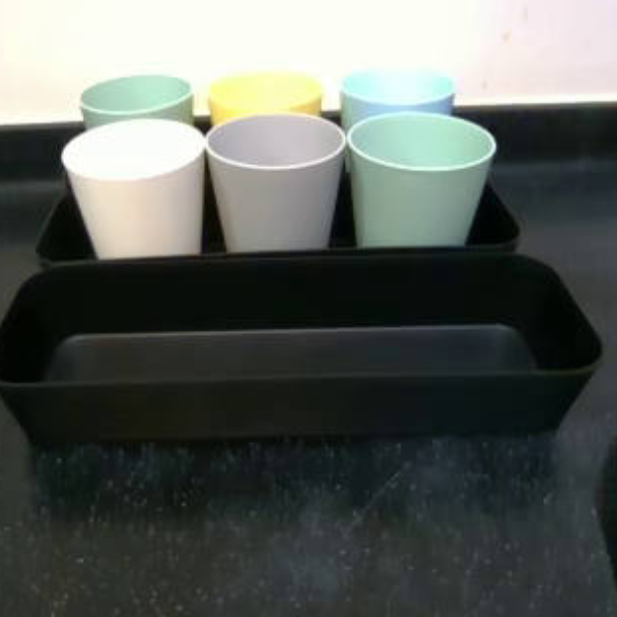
Q: If this photo were flipped horizontally, which side of the white cup seen at (135, 159) would the yellow cup seen at (266, 92) appear on, right or left?
A: left
Q: Working rightmost-first in the camera view, which should be grasped before the other, the teal cup seen at (413, 173) or the white cup seen at (135, 159)?
A: the teal cup
Q: Which would be the incorrect pick if the instruction was 'take the one on the right in this view', the teal cup seen at (413, 173) or the yellow cup seen at (266, 92)?
A: the yellow cup
